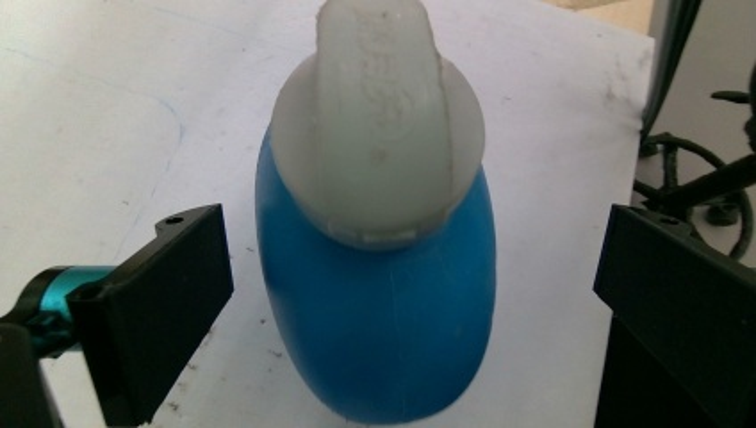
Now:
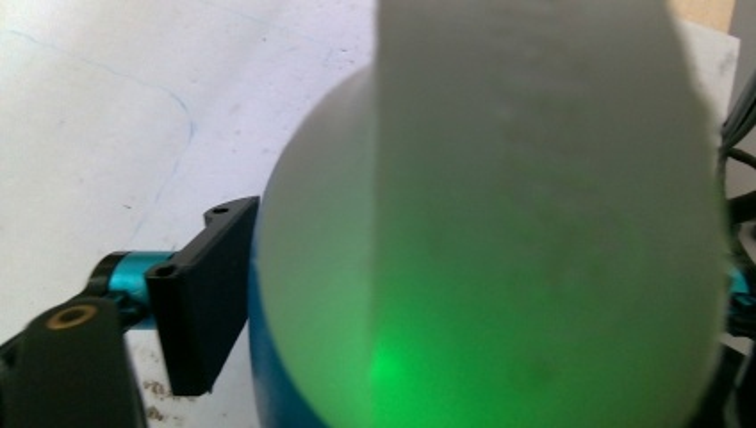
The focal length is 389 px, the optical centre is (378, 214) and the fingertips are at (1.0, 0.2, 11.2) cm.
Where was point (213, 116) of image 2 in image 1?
[200, 119]
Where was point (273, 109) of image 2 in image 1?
[254, 111]
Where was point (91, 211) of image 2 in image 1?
[92, 207]
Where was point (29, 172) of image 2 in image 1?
[31, 175]
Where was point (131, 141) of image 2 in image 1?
[125, 144]
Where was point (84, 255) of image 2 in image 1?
[88, 247]
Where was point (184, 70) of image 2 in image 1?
[172, 79]
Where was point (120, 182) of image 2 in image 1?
[117, 181]
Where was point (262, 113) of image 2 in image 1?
[245, 115]
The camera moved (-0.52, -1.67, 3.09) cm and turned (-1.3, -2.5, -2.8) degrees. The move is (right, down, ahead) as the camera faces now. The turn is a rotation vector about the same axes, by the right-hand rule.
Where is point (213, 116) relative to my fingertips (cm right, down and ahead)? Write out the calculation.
Same point in image 1: (200, 119)
Lens distortion: small
Without the rotation = (200, 119) rotated by (1.3, 2.5, 2.8) degrees = (224, 103)
Parallax in y = 103 - 116 = -13 px
Pixels from centre = 103 - 214 = -111 px
Depth = (focal length * move down - pixels from centre * move ahead) / parallax = (389 * (-1.67) - (-111) * 3.09) / (-13) = (-649.63 - (-342.99)) / (-13) = -306.64 / (-13) = 23.6 cm
Right of the camera = (x - centre x) * depth / focal length = (213 - 378) * 23.6 / 389 = -10.0 cm
Down from the camera = (y - centre y) * depth / focal length = (116 - 214) * 23.6 / 389 = -5.9 cm
Offset = (right, down, depth) - fingertips = (-10.0, -5.9, 23.6) - (1.0, 0.2, 11.2) = (-11.0, -6.1, 12.4) cm
Between the fingers? no
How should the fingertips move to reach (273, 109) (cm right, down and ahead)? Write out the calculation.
Same point in image 1: (254, 111)
Lens distortion: small
Without the rotation = (254, 111) rotated by (1.3, 2.5, 2.8) degrees = (277, 97)
Parallax in y = 97 - 109 = -12 px
Pixels from centre = 97 - 214 = -117 px
Depth = (focal length * move down - pixels from centre * move ahead) / parallax = (389 * (-1.67) - (-117) * 3.09) / (-12) = (-649.63 - (-361.53)) / (-12) = -288.1 / (-12) = 24.0 cm
Right of the camera = (x - centre x) * depth / focal length = (273 - 378) * 24.0 / 389 = -6.5 cm
Down from the camera = (y - centre y) * depth / focal length = (109 - 214) * 24.0 / 389 = -6.5 cm
Offset = (right, down, depth) - fingertips = (-6.5, -6.5, 24.0) - (1.0, 0.2, 11.2) = (-7.5, -6.7, 12.8) cm
Between the fingers? no
